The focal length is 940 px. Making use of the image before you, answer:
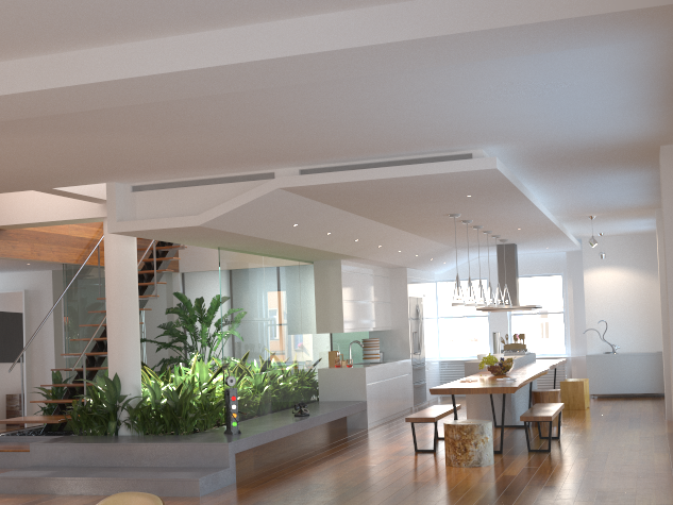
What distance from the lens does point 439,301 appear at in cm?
1754

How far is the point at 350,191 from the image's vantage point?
26.9 feet

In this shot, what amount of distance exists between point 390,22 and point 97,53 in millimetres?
1508

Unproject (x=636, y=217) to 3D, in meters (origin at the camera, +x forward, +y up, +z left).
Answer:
(13.04, 0.48, -4.15)

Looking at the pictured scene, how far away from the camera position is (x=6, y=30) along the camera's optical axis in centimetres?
444

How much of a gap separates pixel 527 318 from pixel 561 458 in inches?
319

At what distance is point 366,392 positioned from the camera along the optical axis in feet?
40.9

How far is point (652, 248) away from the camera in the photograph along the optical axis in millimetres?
15760

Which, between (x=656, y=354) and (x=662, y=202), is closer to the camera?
(x=662, y=202)

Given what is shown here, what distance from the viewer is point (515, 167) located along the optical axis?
8.37 meters

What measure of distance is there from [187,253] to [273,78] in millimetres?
9495

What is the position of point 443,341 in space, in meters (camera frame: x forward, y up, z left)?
(17.43, -1.66, -2.00)

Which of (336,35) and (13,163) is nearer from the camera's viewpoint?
(336,35)

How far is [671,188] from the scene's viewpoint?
7538mm

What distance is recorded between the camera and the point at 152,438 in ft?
29.4

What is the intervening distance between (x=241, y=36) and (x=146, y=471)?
16.3ft

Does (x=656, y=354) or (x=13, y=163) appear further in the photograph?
(x=656, y=354)

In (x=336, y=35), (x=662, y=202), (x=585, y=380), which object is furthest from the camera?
(x=585, y=380)

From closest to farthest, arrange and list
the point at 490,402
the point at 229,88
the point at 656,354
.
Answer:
the point at 229,88, the point at 490,402, the point at 656,354

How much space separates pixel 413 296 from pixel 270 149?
334 inches

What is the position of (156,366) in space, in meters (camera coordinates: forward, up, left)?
(12.60, -1.53, 2.41)

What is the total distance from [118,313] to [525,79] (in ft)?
18.1

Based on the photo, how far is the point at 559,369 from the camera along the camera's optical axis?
54.6 ft
